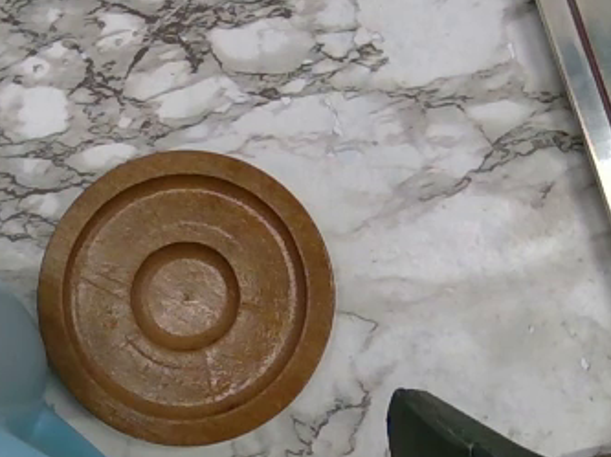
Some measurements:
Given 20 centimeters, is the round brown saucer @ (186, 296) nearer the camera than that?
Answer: No.
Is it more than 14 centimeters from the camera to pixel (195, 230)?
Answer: Yes.
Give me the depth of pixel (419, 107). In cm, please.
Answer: Around 29 centimeters.
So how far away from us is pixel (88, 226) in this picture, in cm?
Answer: About 26 centimeters.
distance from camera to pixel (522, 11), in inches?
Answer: Roughly 12 inches.
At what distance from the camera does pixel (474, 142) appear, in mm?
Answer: Around 292 millimeters.
